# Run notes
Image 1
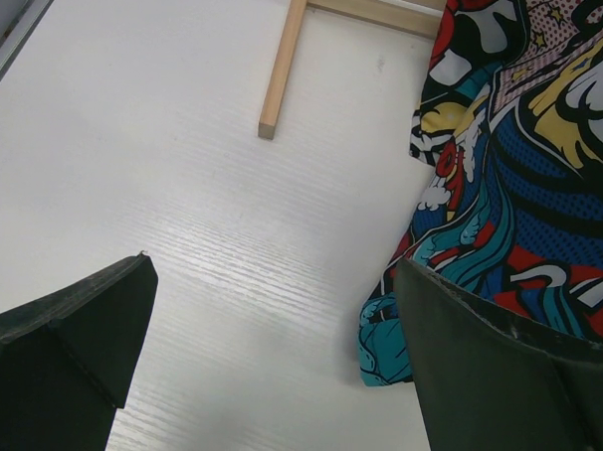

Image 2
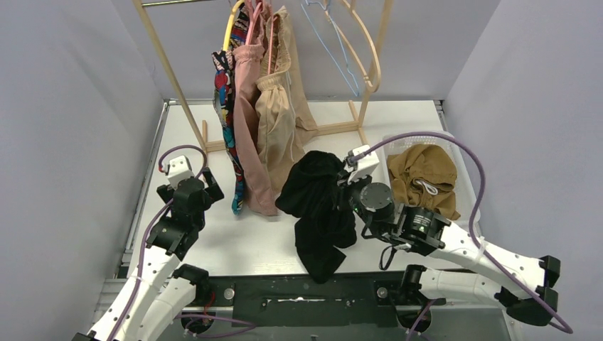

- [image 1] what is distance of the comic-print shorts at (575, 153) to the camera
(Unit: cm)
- Around 16.0 centimeters.
